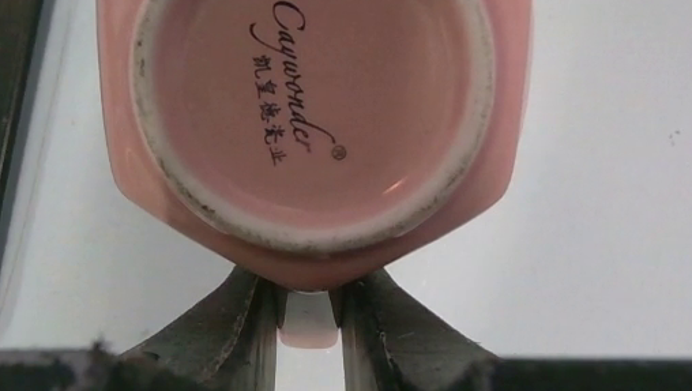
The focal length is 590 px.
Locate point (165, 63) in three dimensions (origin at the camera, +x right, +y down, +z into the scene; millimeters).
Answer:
(-25, -18, 80)

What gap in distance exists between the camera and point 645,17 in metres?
0.278

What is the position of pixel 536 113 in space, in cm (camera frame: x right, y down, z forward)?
(8.7, -3.8, 27.5)

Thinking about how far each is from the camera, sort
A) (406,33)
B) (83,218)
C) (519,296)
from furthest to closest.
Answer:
(519,296)
(83,218)
(406,33)

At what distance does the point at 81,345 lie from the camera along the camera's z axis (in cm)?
26.2

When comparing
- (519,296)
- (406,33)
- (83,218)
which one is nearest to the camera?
(406,33)

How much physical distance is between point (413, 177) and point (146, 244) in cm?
20.2

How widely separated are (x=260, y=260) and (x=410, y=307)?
0.084 feet

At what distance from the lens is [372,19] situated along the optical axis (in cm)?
8.1

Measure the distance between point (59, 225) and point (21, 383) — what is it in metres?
0.251

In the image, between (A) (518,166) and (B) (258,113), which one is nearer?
(B) (258,113)

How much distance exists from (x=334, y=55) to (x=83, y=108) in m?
0.209

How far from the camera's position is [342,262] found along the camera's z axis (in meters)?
0.095

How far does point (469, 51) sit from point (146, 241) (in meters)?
0.214

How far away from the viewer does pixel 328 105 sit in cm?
8.5

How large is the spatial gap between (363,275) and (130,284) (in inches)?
7.37

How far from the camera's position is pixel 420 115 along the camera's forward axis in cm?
8.5

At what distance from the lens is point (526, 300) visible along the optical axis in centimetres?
28.0

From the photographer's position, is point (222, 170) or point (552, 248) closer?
point (222, 170)

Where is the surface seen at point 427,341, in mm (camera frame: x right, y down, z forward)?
(11, 20, 82)

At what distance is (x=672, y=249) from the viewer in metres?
0.285

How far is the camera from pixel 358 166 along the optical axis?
0.088 metres

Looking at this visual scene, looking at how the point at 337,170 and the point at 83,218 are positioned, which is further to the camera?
the point at 83,218
